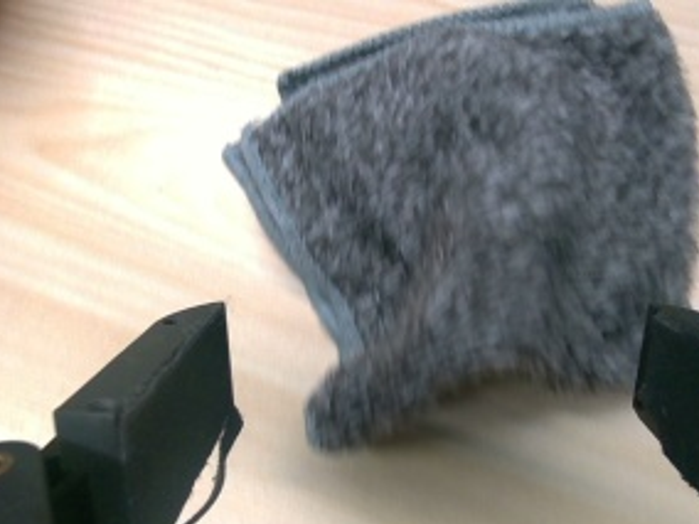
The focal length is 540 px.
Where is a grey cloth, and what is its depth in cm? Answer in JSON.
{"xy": [495, 222], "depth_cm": 15.0}
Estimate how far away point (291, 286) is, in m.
0.184
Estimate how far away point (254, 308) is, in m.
0.182
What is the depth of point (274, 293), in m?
0.183
